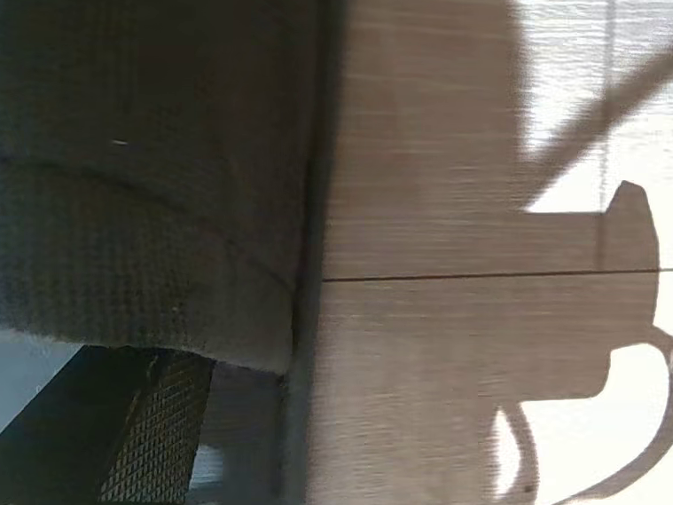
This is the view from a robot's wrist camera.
**Question:** I'd like the distance from the camera to point 543,469. Answer in centimetres.
**Answer:** 16.0

**Question:** Please determine how far apart point 467,52 and point 543,469 are. Answer in centimetres.
**Answer:** 11.9

**Question:** How far off is point 557,2 from whoever took this picture? Answer in centimetres.
**Answer:** 13.4

**Question:** what is distance between point 557,2 and point 223,400
Answer in centimetres.
**Answer:** 13.4

